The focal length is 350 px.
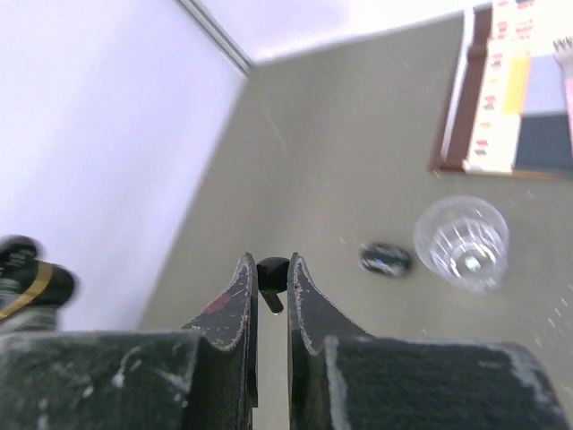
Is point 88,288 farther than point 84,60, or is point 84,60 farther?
point 88,288

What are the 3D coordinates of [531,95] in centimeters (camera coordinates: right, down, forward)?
(31.3, -15.7, 44.3)

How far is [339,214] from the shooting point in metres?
0.539

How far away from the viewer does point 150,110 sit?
0.748 m

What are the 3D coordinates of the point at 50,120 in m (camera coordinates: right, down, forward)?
(-0.416, -0.172, 0.612)

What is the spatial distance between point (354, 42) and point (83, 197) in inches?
23.94

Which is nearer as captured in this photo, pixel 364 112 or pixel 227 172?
pixel 364 112

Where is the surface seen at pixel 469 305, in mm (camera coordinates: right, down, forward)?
(204, 98, 387)

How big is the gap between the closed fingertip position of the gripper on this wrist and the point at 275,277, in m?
0.032

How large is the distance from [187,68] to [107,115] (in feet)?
0.730

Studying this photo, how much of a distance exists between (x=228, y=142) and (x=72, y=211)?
0.345m

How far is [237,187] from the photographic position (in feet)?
2.330

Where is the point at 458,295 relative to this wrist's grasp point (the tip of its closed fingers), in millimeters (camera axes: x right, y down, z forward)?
(200, 68, 248)

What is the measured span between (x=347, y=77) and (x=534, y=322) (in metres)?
0.502

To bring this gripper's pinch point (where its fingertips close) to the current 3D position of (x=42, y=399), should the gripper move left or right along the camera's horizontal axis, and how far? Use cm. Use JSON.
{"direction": "left", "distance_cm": 1.7}

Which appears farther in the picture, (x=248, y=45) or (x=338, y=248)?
(x=248, y=45)

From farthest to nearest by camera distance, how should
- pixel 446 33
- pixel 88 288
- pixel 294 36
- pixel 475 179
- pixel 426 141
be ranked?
pixel 294 36 → pixel 88 288 → pixel 446 33 → pixel 426 141 → pixel 475 179

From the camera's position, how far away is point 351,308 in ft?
1.526

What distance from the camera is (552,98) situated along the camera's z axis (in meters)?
0.426

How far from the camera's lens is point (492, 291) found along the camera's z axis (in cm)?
37.9

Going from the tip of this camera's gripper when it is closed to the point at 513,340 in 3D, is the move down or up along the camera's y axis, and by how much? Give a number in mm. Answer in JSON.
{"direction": "down", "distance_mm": 104}

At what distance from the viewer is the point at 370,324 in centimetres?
44.1

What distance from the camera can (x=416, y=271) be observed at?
1.429 feet

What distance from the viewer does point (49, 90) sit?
0.607m

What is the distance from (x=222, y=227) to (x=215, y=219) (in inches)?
1.30

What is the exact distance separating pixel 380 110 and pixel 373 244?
246 millimetres

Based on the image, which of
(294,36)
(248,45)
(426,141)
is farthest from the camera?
(248,45)
